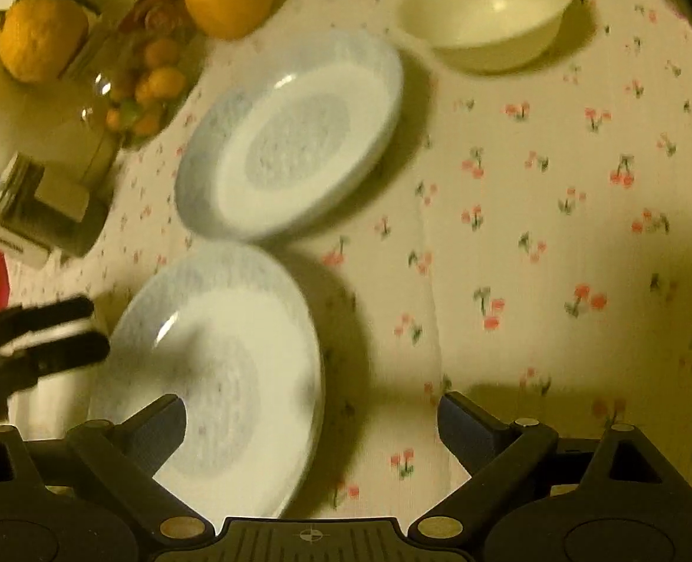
[request] For this image, determine the depth of the larger cream bowl at 488,5.
[reply] About 9.5 in from the camera.
[request] Distance of the surface at 523,408 from the lens?
[reply] It's about 6.1 in away.
[request] how far is it the larger cream bowl at 488,5 to the surface at 485,131
[reply] roughly 4.3 in
[request] How far is the surface at 105,384 from me, looking through this camera?
[reply] I'd estimate 9.9 in.
[request] Is the surface at 315,206 farther from the camera than the surface at 92,161, or is it the other way around?
[reply] The surface at 92,161 is further away.
[request] Would the surface at 128,445 be farther from the viewpoint than the surface at 483,152?
[reply] no
